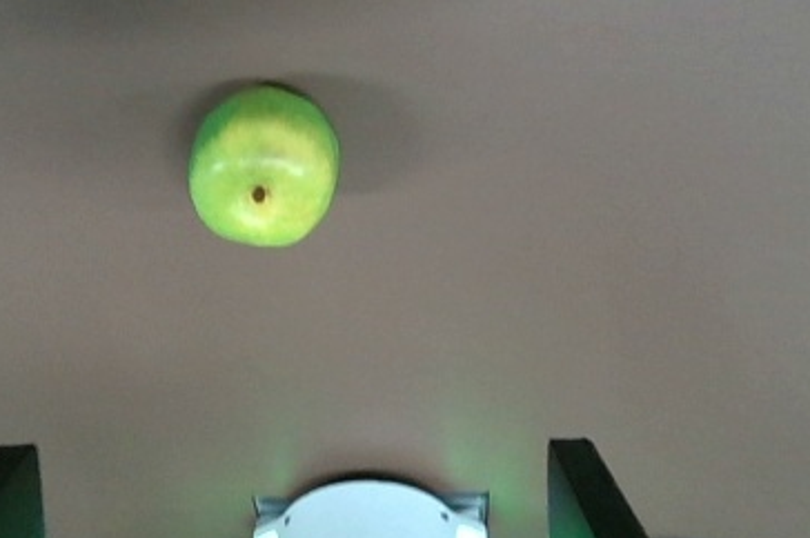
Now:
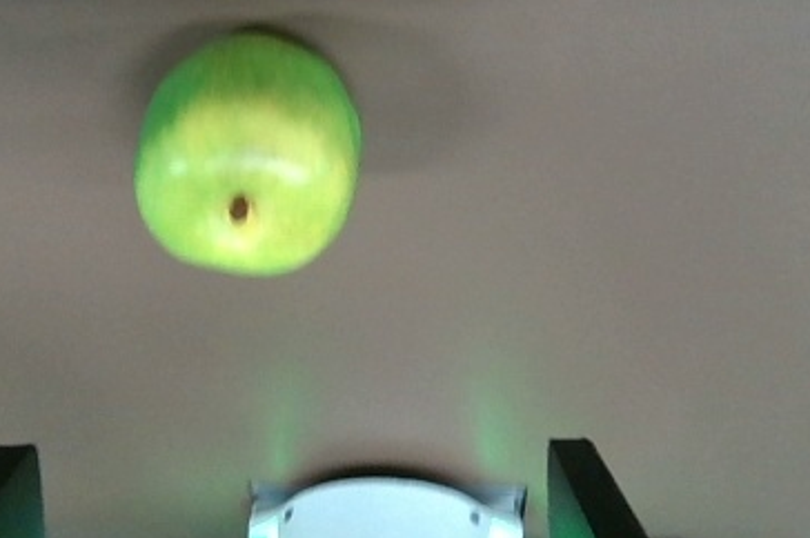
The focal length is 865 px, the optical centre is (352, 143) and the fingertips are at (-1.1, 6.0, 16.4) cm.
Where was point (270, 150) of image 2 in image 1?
[280, 152]
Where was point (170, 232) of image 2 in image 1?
[212, 211]
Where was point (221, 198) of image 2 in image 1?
[247, 186]
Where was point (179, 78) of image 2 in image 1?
[218, 111]
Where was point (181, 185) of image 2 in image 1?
[221, 177]
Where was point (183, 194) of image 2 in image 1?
[223, 183]
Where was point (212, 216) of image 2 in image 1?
[241, 199]
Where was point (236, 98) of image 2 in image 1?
[258, 118]
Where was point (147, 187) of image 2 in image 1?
[198, 180]
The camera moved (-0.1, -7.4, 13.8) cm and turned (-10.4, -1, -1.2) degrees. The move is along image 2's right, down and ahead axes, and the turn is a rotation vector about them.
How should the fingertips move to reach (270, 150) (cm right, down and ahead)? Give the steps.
Same point in image 1: (280, 152)
Lens distortion: small
Corrected for the turn = (280, 152) rotated by (10.4, 1, 1.2) degrees = (296, -8)
Disparity in y = -8 − 150 = -158 px
Pixels from centre = -8 − 143 = -151 px
Depth = (focal length × move down − pixels from centre × move ahead) ÷ disparity = (865 × (-7.4) − (-151) × 13.8) ÷ (-158) = (-6401 − (-2083.8)) ÷ (-158) = -4317.2 ÷ (-158) = 27.3 cm
Right of the camera = (x − centre x) × depth ÷ focal length = (270 − 352) × 27.3 ÷ 865 = -2.6 cm
Down from the camera = (y − centre y) × depth ÷ focal length = (150 − 143) × 27.3 ÷ 865 = 0.2 cm
From the fingertips = (right, down, depth) − fingertips = (-2.6, 0.2, 27.3) − (-1.1, 6.0, 16.4) = (-1.5, -5.8, 10.9) cm
Is that point where the fingertips would close? no
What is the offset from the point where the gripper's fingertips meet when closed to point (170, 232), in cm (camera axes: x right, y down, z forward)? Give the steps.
Same point in image 1: (212, 211)
Lens distortion: small
Corrected for the turn = (212, 211) rotated by (10.4, 1, 1.2) degrees = (227, 51)
Disparity in y = 51 − 232 = -181 px
Pixels from centre = 51 − 143 = -92 px
Depth = (focal length × move down − pixels from centre × move ahead) ÷ disparity = (865 × (-7.4) − (-92) × 13.8) ÷ (-181) = (-6401 − (-1269.6)) ÷ (-181) = -5131.4 ÷ (-181) = 28.4 cm
Right of the camera = (x − centre x) × depth ÷ focal length = (170 − 352) × 28.4 ÷ 865 = -6.0 cm
Down from the camera = (y − centre y) × depth ÷ focal length = (232 − 143) × 28.4 ÷ 865 = 2.9 cm
From the fingertips = (right, down, depth) − fingertips = (-6.0, 2.9, 28.4) − (-1.1, 6.0, 16.4) = (-4.9, -3.1, 12.0) cm
Is that point where the fingertips would close? no
